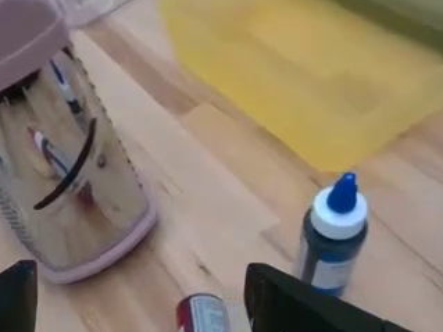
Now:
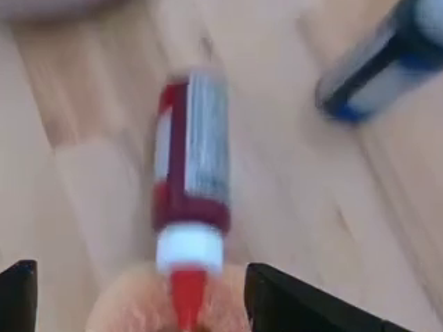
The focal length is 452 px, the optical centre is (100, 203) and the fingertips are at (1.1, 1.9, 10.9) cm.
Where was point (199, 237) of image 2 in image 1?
out of view
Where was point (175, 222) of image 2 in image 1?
out of view
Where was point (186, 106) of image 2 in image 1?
[192, 318]
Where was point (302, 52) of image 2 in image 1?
[275, 254]
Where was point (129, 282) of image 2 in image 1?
out of view
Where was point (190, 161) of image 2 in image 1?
out of view
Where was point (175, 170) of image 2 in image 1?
out of view
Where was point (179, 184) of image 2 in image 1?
out of view
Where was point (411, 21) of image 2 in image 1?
[315, 231]
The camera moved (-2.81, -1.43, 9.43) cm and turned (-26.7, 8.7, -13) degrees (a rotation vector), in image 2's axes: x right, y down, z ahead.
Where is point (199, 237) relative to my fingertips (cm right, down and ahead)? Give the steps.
In image 1: out of view, so can't triangulate
Estimated depth ≈ 18.5 cm
Right of the camera = (x - centre x) × depth / focal length = (199 - 100) × 18.5 / 452 = 4.1 cm
Down from the camera = (y - centre y) × depth / focal length = (237 - 203) × 18.5 / 452 = 1.4 cm
From the fingertips = (right, down, depth) - fingertips = (4.1, 1.4, 18.5) - (1.1, 1.9, 10.9) = (3.0, -0.5, 7.6) cm
Between the fingers? no
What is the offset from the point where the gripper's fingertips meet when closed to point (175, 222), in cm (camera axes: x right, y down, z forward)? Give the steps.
In image 1: out of view, so can't triangulate
Estimated depth ≈ 19.0 cm
Right of the camera = (x - centre x) × depth / focal length = (175 - 100) × 19.0 / 452 = 3.2 cm
Down from the camera = (y - centre y) × depth / focal length = (222 - 203) × 19.0 / 452 = 0.8 cm
From the fingertips = (right, down, depth) - fingertips = (3.2, 0.8, 19.0) - (1.1, 1.9, 10.9) = (2.1, -1.1, 8.1) cm
Between the fingers? no
